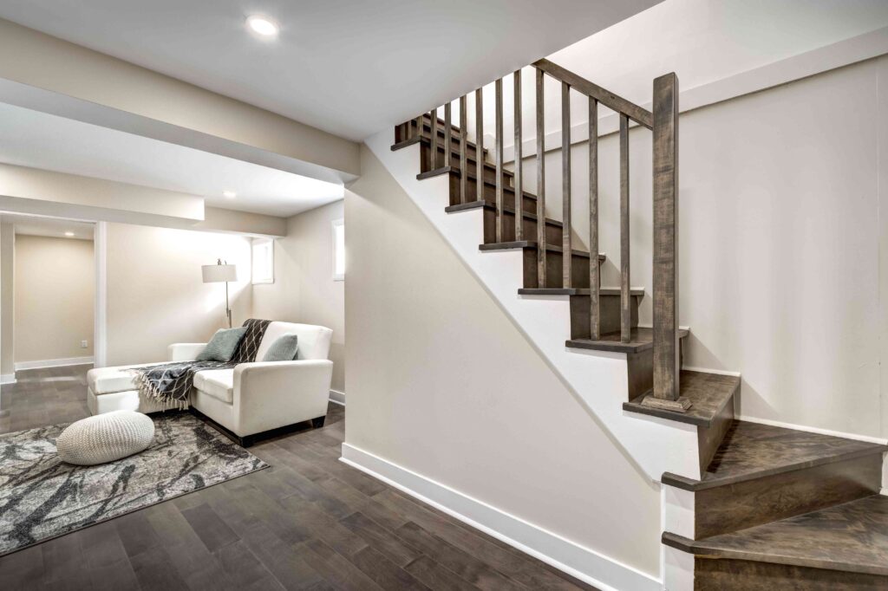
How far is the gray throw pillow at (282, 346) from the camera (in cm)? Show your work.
Edges: (263, 355), (297, 355)
Physical span: about 32.6 cm
Span in pixels = 297 - 263 = 34 px
Focal length: about 390 px
Depth = focal length * physical span / span in pixels = 390 * 32.6 / 34 = 373.9 cm
